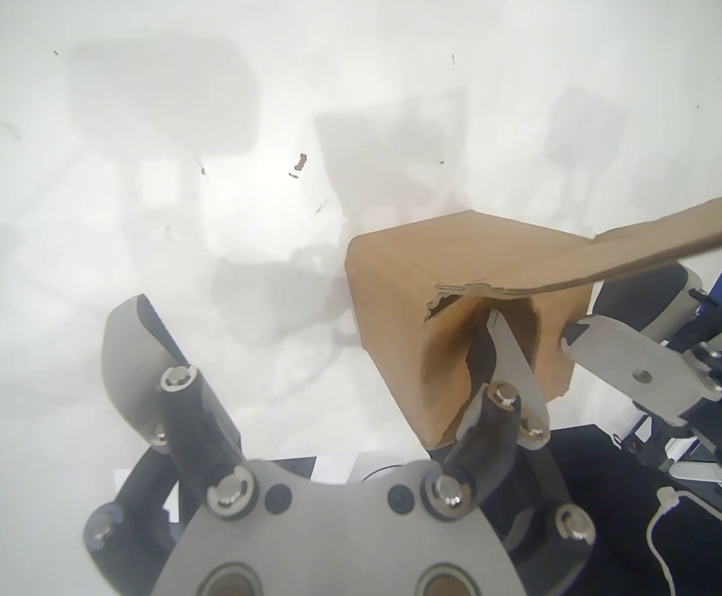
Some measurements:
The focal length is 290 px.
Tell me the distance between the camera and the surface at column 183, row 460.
6.0 centimeters
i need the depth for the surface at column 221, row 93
11.5 centimeters
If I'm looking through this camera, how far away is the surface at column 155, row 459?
7.3 centimeters
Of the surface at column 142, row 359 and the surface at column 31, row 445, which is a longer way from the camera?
The surface at column 31, row 445
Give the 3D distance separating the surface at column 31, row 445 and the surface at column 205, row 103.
22.0 centimeters
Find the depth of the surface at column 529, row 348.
12.0 centimeters
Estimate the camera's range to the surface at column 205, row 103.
11.5 centimeters
